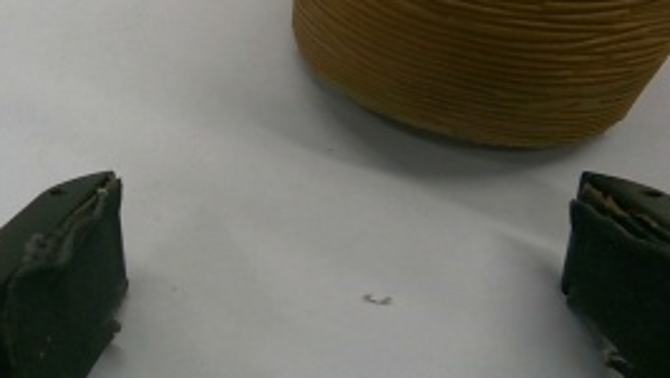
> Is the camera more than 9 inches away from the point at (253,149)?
No.
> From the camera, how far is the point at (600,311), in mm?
About 84 millimeters.
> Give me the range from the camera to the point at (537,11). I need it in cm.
9.0 centimeters.
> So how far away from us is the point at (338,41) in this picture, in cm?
Somewhere near 10.9 centimeters.
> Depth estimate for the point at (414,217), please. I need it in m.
0.112 meters or so.
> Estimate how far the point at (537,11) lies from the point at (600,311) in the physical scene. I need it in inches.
Looks like 1.9 inches.
